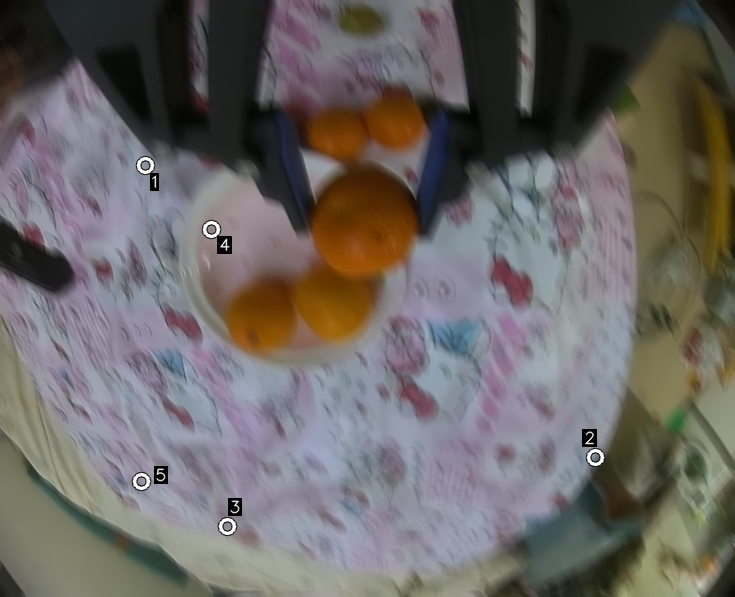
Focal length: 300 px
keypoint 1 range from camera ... 20.0 cm
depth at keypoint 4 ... 23.2 cm
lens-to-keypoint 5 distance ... 43.1 cm
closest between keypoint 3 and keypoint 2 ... keypoint 2
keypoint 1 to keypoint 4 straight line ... 9.9 cm
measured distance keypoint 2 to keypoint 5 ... 85.2 cm
